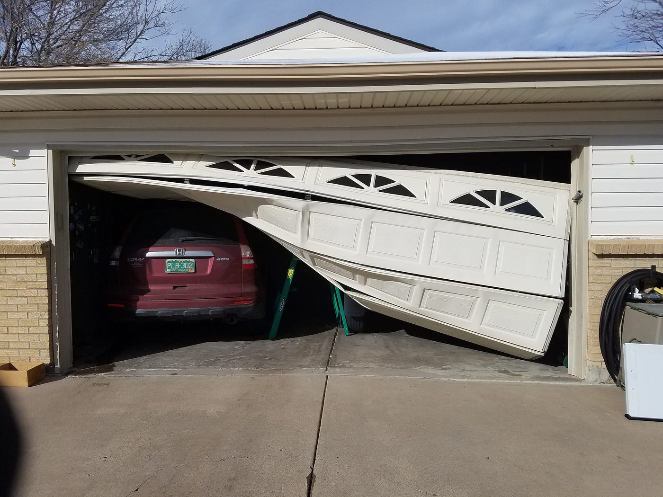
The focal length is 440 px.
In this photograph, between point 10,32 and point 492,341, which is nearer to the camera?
point 492,341

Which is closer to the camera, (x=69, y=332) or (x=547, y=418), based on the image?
(x=547, y=418)

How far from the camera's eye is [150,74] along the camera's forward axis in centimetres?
398

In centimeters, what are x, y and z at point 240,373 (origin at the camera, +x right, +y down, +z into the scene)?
(-94, 129, 456)

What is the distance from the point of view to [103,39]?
12242 mm

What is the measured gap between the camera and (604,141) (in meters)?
4.36

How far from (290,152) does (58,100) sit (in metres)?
2.29

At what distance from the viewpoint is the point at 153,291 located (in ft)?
16.5

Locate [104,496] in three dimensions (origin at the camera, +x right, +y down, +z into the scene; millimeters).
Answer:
(-1383, 1513, 2689)

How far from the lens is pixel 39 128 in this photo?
15.2ft

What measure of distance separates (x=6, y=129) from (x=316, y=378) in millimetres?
4131

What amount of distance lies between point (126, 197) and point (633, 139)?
6.10 meters

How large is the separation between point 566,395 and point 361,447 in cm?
215

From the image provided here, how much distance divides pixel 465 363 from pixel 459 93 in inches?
113

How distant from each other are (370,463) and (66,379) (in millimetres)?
3359

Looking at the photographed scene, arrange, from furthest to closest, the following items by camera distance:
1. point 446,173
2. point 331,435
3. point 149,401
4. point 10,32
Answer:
point 10,32, point 446,173, point 149,401, point 331,435

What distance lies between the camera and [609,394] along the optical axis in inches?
162

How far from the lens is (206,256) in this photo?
508cm

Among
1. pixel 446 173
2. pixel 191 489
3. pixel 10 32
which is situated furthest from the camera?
pixel 10 32

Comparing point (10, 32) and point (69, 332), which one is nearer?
point (69, 332)

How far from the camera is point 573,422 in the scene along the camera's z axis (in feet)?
11.7

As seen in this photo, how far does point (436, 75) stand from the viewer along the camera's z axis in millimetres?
3861

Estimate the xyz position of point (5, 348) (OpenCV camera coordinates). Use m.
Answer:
(-3.43, 1.05, 4.64)
